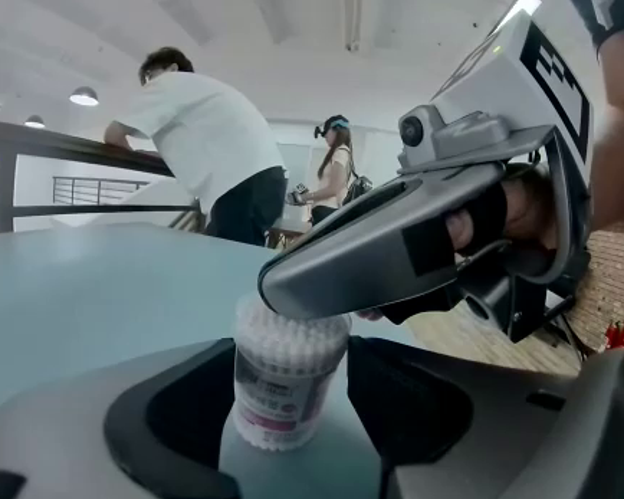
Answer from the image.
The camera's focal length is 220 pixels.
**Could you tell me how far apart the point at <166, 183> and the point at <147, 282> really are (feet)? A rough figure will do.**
9 ft

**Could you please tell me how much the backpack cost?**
I'm sorry, but I can't tell its price from a photo.

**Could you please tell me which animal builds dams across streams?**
Beavers build dams across streams using branches and mud.

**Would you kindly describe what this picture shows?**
A gripper is around a clear tub of white-tipped sticks on a pale blue-green table, with another hand-worn gripper device above it and people near a railing in a bright room behind.

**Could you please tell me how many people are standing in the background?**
Two people.

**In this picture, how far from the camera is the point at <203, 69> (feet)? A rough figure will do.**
9 ft

